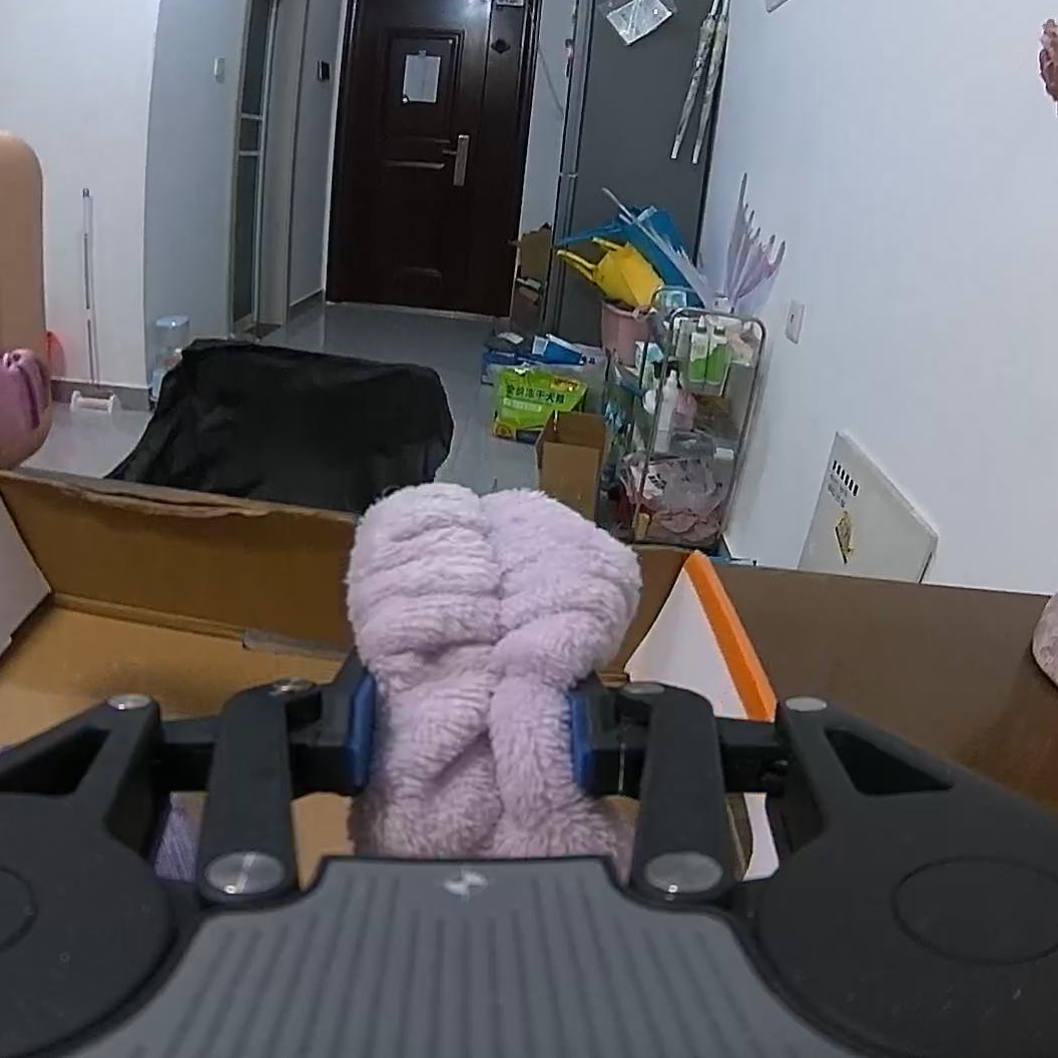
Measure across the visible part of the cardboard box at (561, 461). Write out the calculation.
Real size ≈ 17.6 cm
Opposite edges: (537, 458), (600, 468)
Size in pixels = √((600 − 537)² + (468 − 458)²) = 64 px
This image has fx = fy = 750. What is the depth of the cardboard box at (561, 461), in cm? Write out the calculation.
Distance from the camera = focal length × real size / size in pixels = 750 × 17.6 / 64 = 206.3 cm
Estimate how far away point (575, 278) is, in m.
2.76
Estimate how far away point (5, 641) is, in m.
0.29
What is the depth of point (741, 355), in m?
1.76
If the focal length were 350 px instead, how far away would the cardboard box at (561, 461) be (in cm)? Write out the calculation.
Distance from the camera = focal length × real size / size in pixels = 350 × 17.6 / 64 = 96.3 cm
